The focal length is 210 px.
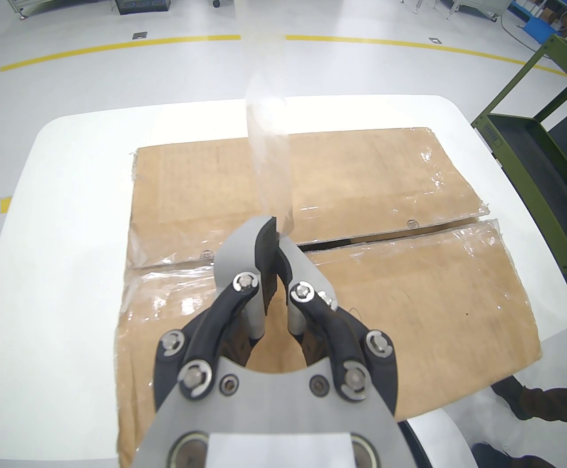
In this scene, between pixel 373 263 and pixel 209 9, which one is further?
pixel 209 9

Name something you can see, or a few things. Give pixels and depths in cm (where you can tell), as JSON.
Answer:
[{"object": "green metal cart", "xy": [523, 146]}, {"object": "cardboard box", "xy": [376, 177], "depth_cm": 19.2}, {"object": "white tabletop", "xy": [66, 213], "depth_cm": 33.3}]

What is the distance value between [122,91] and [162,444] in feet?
6.393

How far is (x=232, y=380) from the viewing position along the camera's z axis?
6.2 centimetres

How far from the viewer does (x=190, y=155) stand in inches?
7.47

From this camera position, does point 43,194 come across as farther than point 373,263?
Yes

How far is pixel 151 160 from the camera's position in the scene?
18.5 cm

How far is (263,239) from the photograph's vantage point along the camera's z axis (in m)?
0.108

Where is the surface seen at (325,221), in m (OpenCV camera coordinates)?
(0.041, -0.012, 0.169)

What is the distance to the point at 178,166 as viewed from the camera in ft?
0.604

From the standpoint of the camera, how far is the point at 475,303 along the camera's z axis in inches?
5.99

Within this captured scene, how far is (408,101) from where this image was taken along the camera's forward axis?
512mm

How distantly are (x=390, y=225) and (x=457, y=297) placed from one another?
0.073 m

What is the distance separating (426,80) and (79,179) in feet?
8.052

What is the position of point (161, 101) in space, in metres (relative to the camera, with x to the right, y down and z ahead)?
(-0.749, -0.890, 1.340)

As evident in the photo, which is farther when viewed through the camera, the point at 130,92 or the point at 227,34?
the point at 227,34

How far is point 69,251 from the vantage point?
0.310 m

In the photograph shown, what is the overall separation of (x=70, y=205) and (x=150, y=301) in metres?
0.345
